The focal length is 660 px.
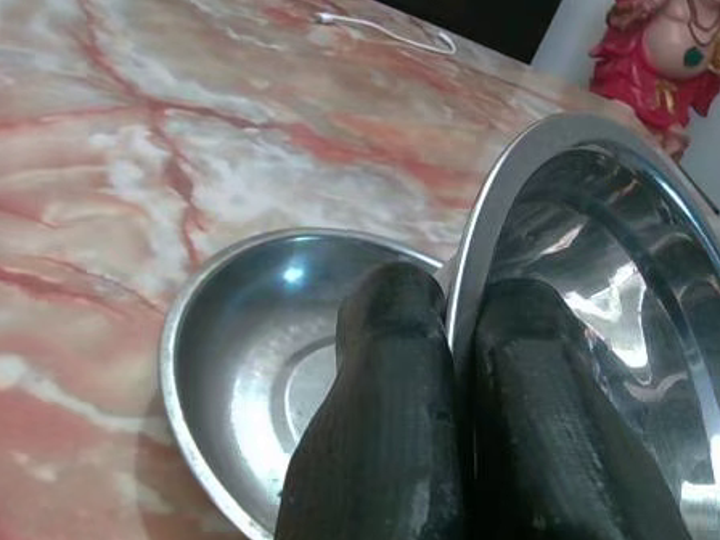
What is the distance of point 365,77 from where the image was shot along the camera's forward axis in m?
0.630

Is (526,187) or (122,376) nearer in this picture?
(526,187)

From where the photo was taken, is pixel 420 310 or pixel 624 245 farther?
pixel 624 245

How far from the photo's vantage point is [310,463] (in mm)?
64

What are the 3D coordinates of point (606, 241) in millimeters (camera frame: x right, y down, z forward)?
(67, -8, 172)

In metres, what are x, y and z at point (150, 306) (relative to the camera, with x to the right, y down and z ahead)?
(-0.094, 0.016, 0.296)

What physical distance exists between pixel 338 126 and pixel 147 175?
18.8 centimetres

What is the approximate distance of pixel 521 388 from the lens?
2.71 inches

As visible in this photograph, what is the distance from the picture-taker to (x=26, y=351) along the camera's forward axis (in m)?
0.256

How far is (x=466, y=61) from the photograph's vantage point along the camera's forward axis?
2.664 ft

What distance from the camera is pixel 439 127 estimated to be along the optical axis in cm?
59.8

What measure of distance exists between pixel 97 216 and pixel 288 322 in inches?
4.48

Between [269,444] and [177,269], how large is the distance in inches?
4.31

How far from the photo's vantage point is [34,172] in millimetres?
340

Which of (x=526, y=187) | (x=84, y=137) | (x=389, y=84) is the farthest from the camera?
(x=389, y=84)

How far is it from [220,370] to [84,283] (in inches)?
3.17

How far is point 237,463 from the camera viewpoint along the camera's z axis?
23.3 centimetres

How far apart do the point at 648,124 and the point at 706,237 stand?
125.6 centimetres

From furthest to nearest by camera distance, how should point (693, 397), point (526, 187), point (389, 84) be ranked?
point (389, 84)
point (693, 397)
point (526, 187)

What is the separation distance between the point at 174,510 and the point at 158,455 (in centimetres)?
2.3

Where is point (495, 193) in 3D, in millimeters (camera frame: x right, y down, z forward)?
(21, -12, 101)

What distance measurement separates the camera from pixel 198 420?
0.231 metres

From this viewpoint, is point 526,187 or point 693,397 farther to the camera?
point 693,397
